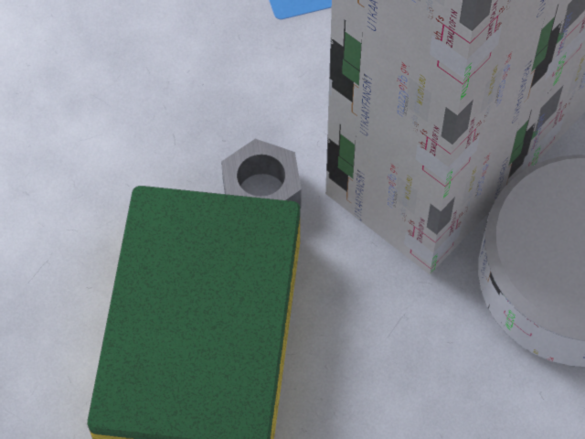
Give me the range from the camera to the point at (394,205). 61.5 cm
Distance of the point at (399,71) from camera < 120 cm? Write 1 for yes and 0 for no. 1
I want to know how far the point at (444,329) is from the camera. 62.8 cm
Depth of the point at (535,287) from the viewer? 59.8 cm
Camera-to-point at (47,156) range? 66.8 cm
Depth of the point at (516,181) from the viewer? 62.2 cm
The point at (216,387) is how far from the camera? 58.2 cm
